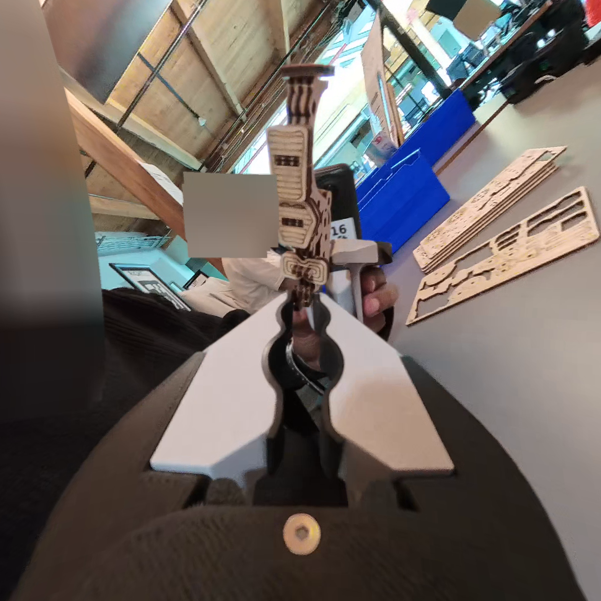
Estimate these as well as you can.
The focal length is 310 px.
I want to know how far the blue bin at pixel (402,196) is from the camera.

553 mm.

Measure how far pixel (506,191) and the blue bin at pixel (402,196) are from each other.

208 mm.

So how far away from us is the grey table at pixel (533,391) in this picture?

163 mm.

